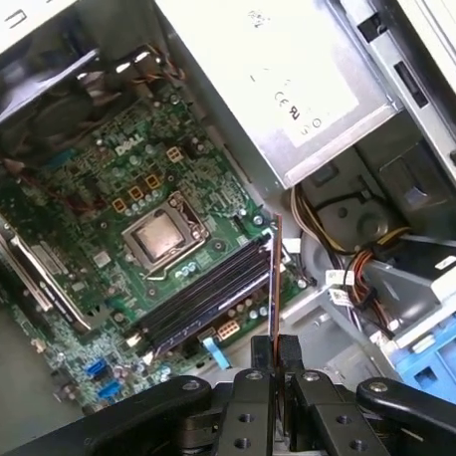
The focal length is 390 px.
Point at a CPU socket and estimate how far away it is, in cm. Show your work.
Position in the image: (170, 231)
Edges: (136, 256), (195, 213)
Size in pixels = √((195 − 136)² + (256 − 213)²) = 73 px
Actual size ≈ 6.7 cm
Distance = focal length × actual size ÷ size in pixels = 390 × 6.7 ÷ 73 = 35.8 cm
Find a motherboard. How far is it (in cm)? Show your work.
Position in the image: (121, 249)
Edges: (16, 320), (232, 167)
Size in pixels = √((232 − 16)² + (320 − 167)²) = 265 px
Actual size ≈ 24.6 cm
Distance = focal length × actual size ÷ size in pixels = 390 × 24.6 ÷ 265 = 36.2 cm
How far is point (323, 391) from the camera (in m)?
0.111
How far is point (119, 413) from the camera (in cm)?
9.7
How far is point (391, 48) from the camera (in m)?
0.207
